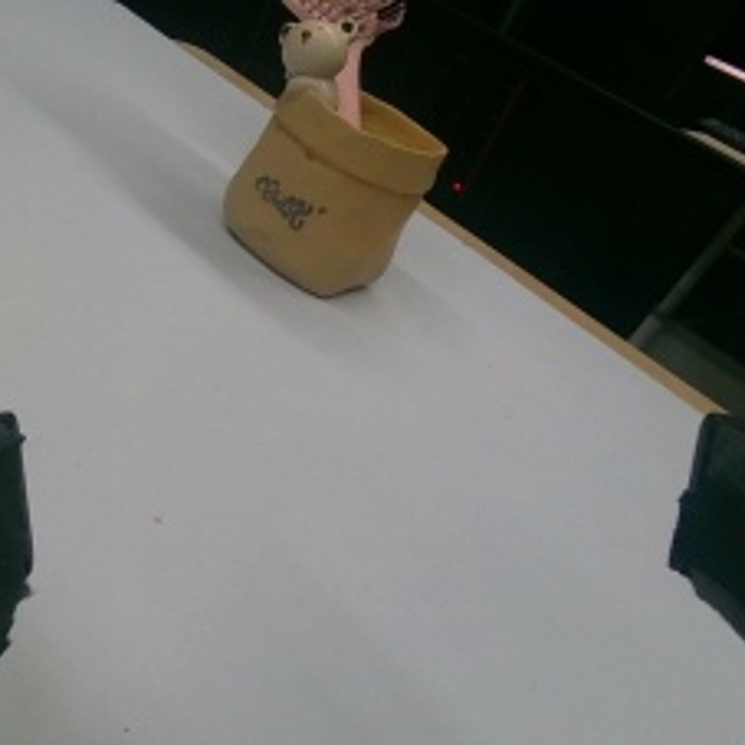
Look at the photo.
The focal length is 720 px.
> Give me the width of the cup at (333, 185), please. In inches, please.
~3.0 inches
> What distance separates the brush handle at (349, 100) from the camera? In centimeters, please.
~32.2 centimeters
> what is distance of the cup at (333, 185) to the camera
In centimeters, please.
~30.3 centimeters
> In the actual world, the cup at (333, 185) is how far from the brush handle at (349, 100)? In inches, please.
~1.9 inches
